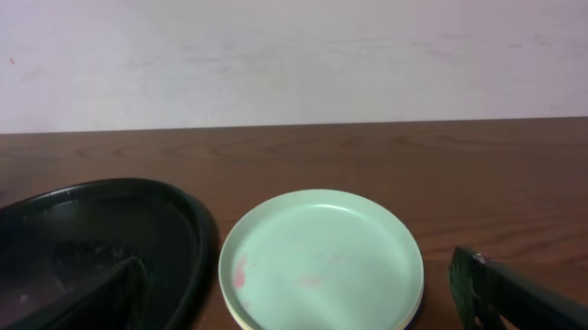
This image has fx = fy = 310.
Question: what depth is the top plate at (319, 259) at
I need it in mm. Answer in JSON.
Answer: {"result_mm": 305}

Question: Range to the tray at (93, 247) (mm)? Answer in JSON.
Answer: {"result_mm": 352}

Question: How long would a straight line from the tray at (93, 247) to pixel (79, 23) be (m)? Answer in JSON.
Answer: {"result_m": 0.463}

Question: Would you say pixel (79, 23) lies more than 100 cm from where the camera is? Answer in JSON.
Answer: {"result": false}

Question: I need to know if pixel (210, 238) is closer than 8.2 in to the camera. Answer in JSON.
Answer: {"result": false}

